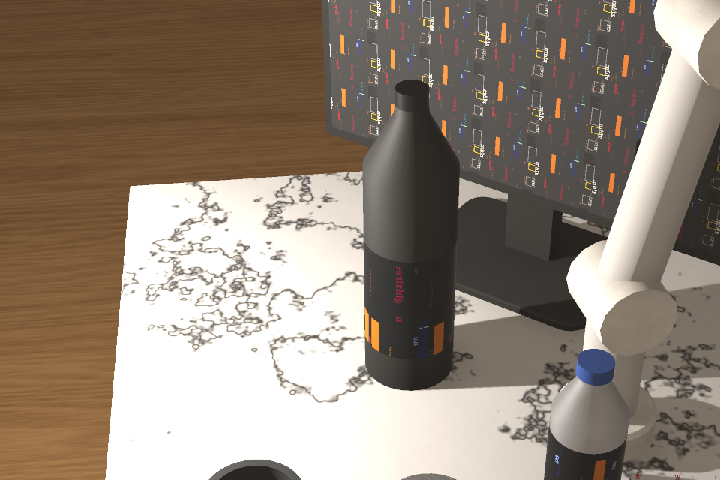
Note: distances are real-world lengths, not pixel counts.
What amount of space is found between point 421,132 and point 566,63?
22.1cm

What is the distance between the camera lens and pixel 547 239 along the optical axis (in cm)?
141.0

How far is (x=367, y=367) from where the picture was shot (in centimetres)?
129.3

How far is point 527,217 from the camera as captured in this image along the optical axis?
141.1cm

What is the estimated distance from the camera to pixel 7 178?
273.3cm

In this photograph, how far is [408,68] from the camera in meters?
1.391

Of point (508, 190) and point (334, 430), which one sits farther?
point (508, 190)

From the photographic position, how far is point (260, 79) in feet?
10.121

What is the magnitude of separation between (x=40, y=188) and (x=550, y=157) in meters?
1.612

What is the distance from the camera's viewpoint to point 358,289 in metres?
1.403

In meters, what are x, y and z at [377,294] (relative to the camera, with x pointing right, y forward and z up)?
(0.017, 1.217, -0.051)

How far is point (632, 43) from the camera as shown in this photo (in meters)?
1.220

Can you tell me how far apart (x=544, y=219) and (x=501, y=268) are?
7.1cm

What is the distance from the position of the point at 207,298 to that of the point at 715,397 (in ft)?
1.754

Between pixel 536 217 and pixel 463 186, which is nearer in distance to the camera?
pixel 536 217

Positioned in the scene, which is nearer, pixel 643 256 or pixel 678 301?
pixel 643 256

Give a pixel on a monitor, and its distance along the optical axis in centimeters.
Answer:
(518, 125), 134.4 centimeters

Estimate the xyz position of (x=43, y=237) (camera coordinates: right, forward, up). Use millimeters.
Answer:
(-625, 2554, 5)
